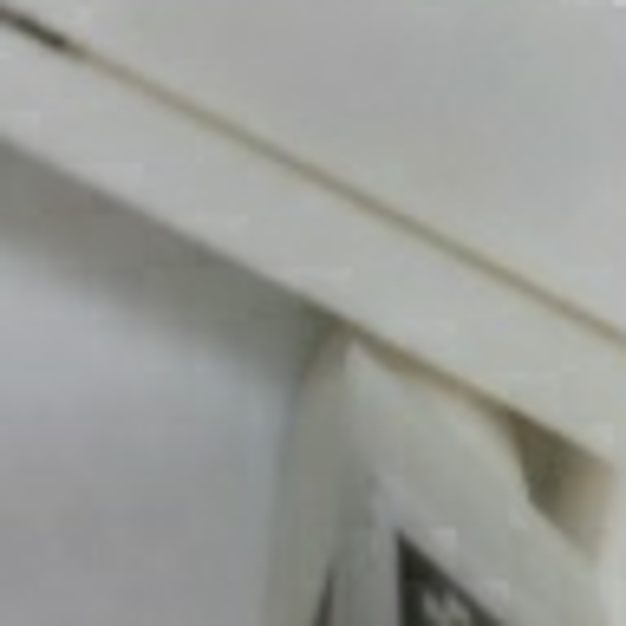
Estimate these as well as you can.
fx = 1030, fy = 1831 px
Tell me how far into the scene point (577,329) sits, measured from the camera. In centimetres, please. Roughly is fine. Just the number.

11

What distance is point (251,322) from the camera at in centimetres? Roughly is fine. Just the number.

14

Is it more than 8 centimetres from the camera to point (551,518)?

yep

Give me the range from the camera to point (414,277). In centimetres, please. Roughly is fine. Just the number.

11

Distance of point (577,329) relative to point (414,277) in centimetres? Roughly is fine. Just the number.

2

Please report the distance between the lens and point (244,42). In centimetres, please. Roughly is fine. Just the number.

11

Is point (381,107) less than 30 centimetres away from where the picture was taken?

yep

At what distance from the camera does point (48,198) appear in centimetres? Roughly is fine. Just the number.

14

